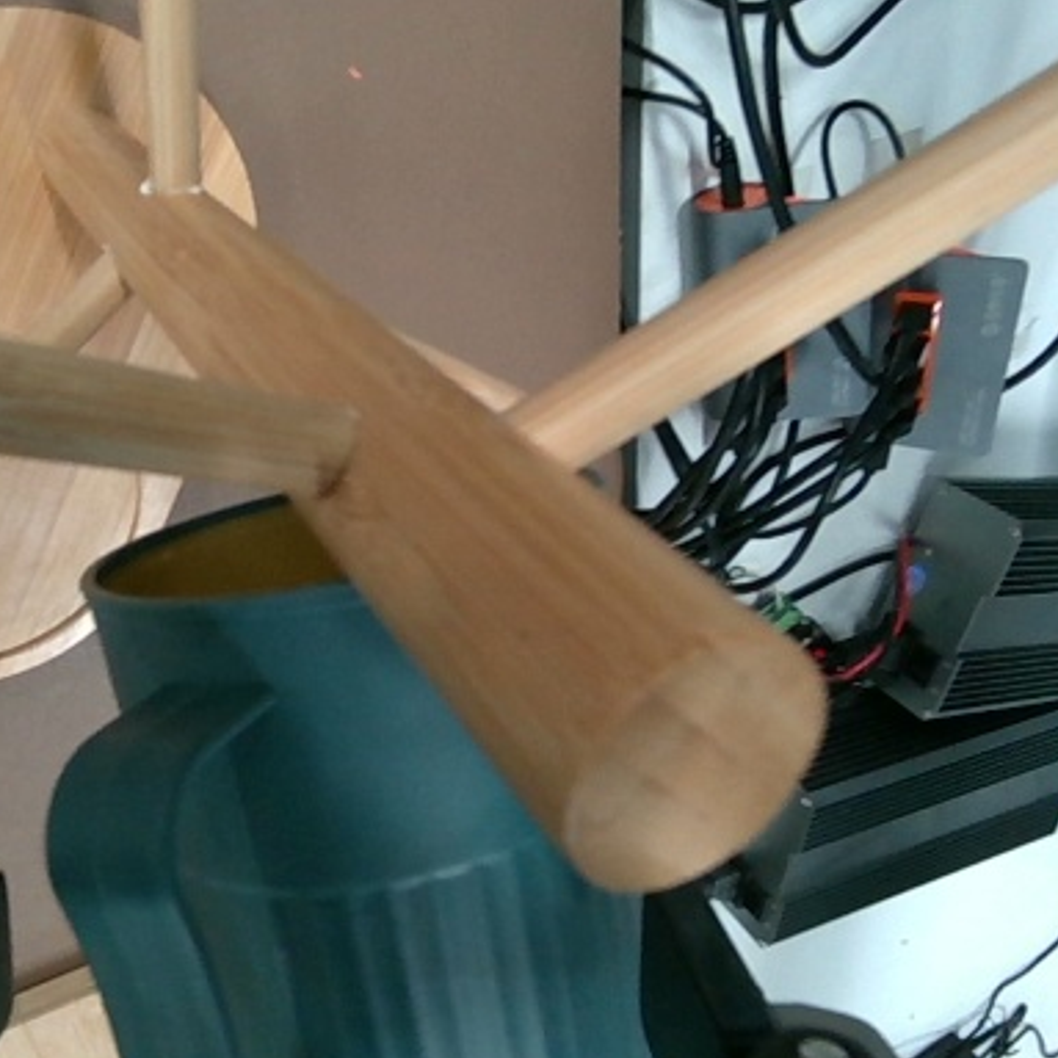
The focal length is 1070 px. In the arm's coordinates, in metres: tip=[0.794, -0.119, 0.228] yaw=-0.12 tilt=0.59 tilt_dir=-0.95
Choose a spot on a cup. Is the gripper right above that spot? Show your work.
Cup: pixel (412, 882)
Going straight down, the gripper lands at: (325, 939)
Offset right in the picture ≈ 0.007 m
Offset up in the picture ≈ 0.027 m
Picture right, in the arm's axes = (cos(yaw), sin(yaw)) = (cos(-0.12), sin(-0.12)) = (0.993, -0.120)
Picture up, in the arm's axes = (-sin(yaw), cos(yaw)) = (0.120, 0.993)
Move = offset right * picture right + offset up * picture up = 0.007 * (0.993, -0.120) + 0.027 * (0.120, 0.993) = (0.010, 0.026) m
Goal = tip + move = (0.794, -0.119) + (0.010, 0.026) = (0.804, -0.093) m
Length of the move = sqrt(0.010^2 + 0.026^2) = 0.028 m
Lined up (within 0.02 m)? 0.028 >= 0.02, so no
